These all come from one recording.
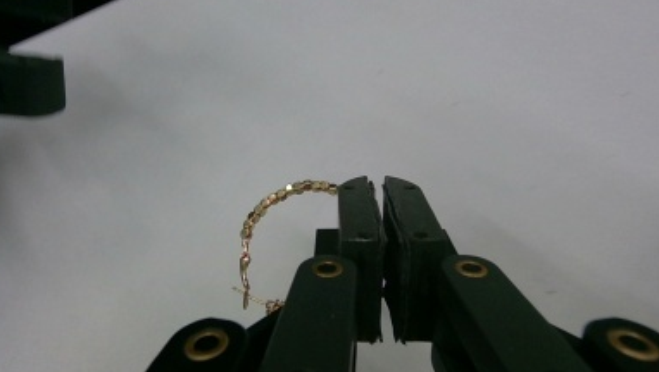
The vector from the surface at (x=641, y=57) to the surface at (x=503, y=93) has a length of 7.9 centimetres.
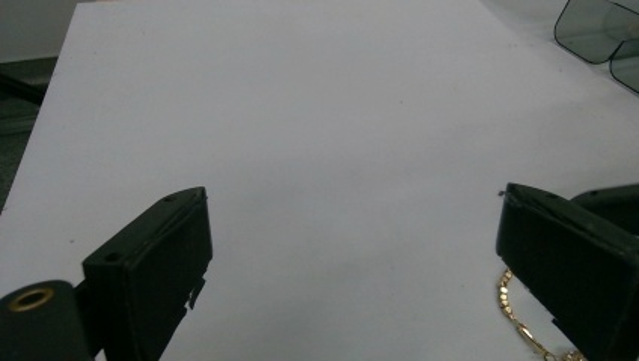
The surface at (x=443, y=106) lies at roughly 23.3 centimetres from the camera.
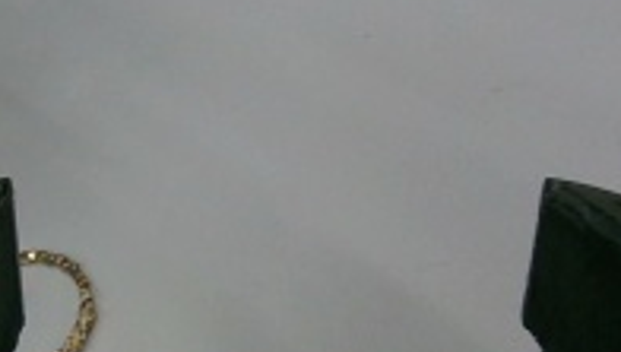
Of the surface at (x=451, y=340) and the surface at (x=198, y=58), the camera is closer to the surface at (x=451, y=340).
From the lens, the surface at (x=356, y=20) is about 25.5 centimetres away.
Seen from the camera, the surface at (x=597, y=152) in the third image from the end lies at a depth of 16.2 centimetres.
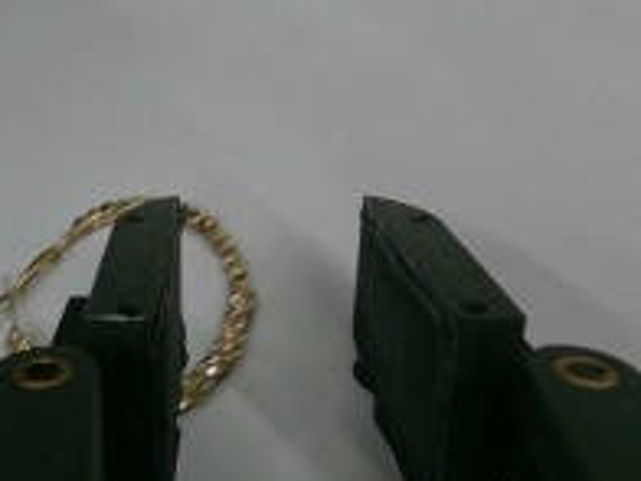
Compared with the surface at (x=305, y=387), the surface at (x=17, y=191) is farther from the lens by 2.0 centimetres.
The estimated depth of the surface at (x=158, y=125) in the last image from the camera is 14.3 centimetres.
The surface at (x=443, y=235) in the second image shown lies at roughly 16.5 centimetres from the camera.
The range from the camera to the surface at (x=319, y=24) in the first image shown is 25.4 centimetres.
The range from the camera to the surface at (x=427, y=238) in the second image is 16.3 centimetres.
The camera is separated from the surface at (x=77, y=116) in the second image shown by 21.3 centimetres.
